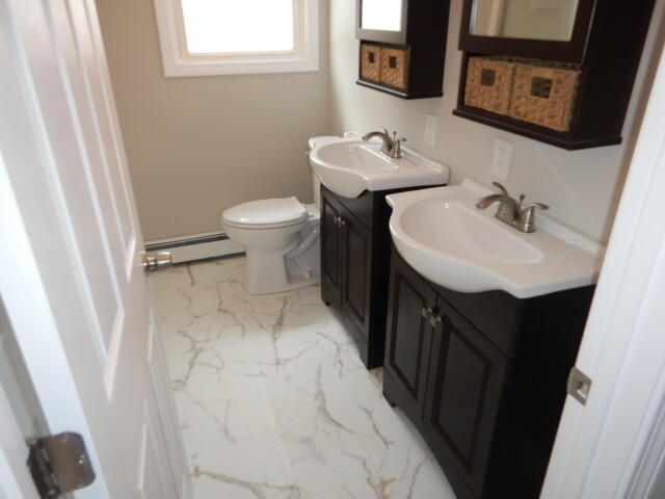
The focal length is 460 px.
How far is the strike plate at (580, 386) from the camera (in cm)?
76.3
